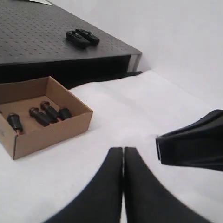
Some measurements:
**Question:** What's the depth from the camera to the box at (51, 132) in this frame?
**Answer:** Roughly 38.9 centimetres.

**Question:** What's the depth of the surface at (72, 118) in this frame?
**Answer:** Roughly 40.9 centimetres.

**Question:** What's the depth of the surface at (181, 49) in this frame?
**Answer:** Roughly 73.7 centimetres.

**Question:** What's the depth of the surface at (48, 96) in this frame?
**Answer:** Roughly 52.6 centimetres.

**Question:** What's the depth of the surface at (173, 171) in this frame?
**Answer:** Roughly 43.4 centimetres.

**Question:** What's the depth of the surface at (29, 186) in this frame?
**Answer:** Roughly 33.4 centimetres.

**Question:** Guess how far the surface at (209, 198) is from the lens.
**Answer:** The surface at (209, 198) sits about 40.0 centimetres away.

